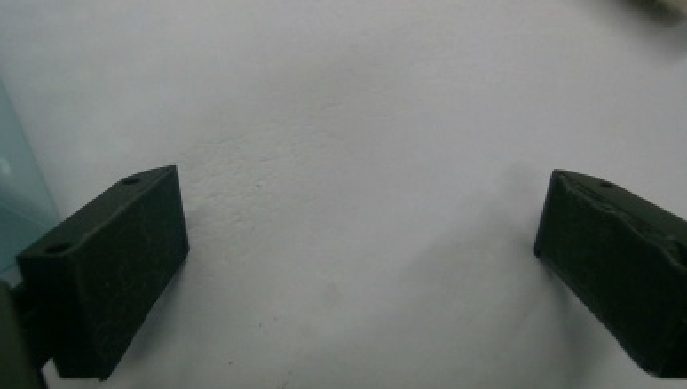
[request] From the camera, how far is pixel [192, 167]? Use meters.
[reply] 0.106
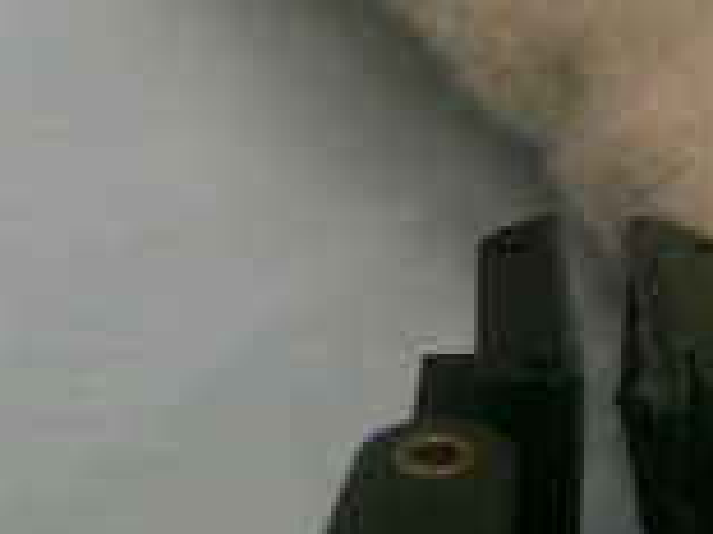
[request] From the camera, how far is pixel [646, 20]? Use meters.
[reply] 0.107
